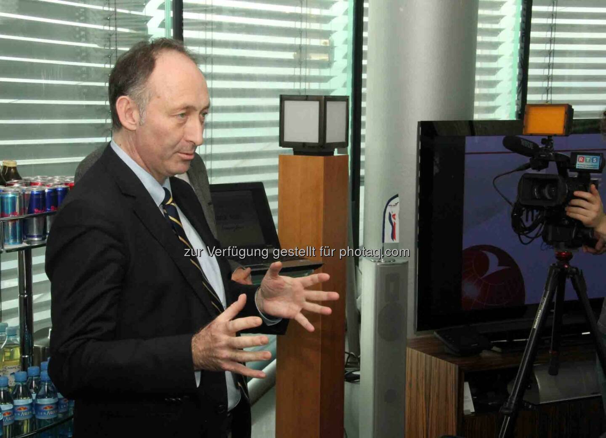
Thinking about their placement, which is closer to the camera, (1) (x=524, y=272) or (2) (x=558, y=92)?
(1) (x=524, y=272)

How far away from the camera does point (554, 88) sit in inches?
237

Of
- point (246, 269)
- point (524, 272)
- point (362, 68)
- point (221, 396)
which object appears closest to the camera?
point (221, 396)

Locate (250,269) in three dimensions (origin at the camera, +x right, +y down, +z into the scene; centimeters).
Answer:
(-19, 18, 259)

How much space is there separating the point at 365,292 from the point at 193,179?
75 cm

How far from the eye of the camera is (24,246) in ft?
6.33

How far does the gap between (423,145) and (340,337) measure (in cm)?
89

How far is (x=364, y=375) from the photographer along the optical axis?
2.59 m

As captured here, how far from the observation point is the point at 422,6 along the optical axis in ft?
10.7

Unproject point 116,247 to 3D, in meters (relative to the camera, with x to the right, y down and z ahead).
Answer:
(-0.37, 0.06, 1.40)

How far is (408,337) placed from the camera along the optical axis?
119 inches

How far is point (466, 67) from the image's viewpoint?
3.36 metres

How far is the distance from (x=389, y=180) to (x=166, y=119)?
6.42 ft

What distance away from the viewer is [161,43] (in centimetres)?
163

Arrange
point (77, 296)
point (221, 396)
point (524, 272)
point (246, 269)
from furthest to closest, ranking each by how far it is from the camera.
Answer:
point (524, 272)
point (246, 269)
point (221, 396)
point (77, 296)

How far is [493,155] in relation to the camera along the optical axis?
2840 mm

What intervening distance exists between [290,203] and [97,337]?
1.64m

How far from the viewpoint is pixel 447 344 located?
270cm

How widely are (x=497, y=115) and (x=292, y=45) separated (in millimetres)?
2222

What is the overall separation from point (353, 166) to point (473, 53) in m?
2.11

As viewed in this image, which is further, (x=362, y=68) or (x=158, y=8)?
(x=362, y=68)

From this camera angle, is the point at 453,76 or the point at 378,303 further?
the point at 453,76

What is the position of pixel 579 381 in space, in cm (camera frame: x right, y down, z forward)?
(111, 65, 284)
